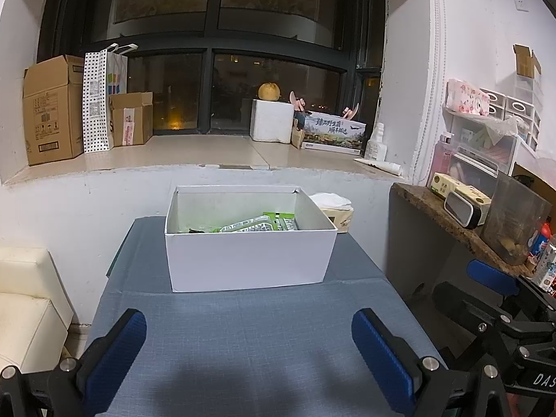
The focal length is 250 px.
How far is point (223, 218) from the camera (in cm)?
58.5
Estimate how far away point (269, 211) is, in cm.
59.8
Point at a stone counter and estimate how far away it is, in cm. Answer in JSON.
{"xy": [458, 229], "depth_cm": 50.9}
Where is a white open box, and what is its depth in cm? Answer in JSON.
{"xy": [247, 259], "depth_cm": 40.5}
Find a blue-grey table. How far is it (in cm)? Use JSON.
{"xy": [255, 355], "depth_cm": 32.9}
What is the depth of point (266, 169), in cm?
68.4
